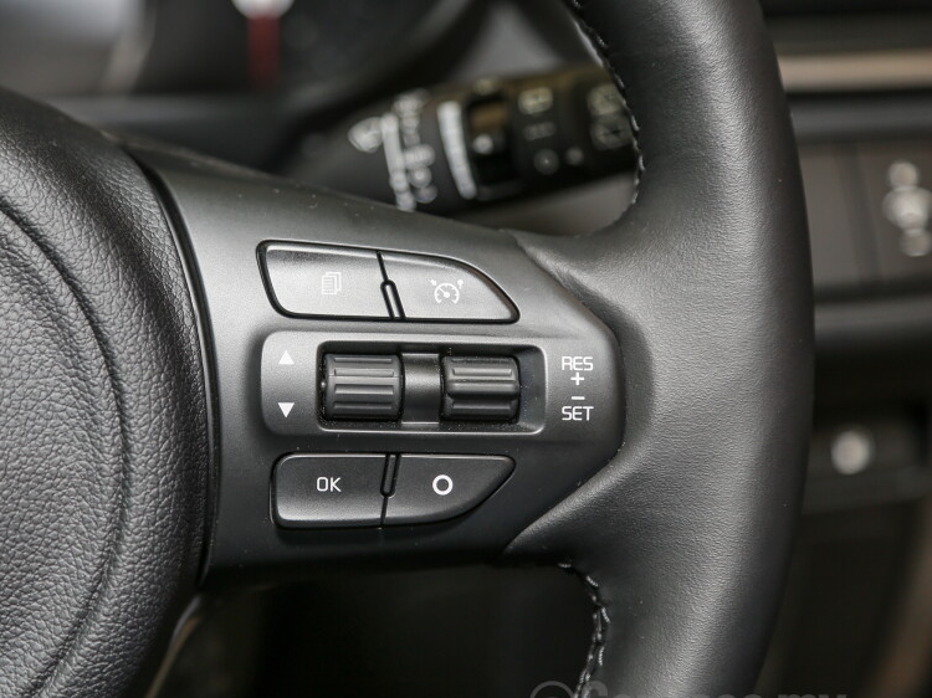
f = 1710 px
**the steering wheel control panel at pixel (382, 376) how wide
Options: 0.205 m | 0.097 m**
0.097 m

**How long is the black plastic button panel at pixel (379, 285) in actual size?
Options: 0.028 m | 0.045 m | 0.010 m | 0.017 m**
0.045 m

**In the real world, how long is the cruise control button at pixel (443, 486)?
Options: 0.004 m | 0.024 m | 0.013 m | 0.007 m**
0.024 m

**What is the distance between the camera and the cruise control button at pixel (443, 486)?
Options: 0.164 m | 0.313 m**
0.313 m

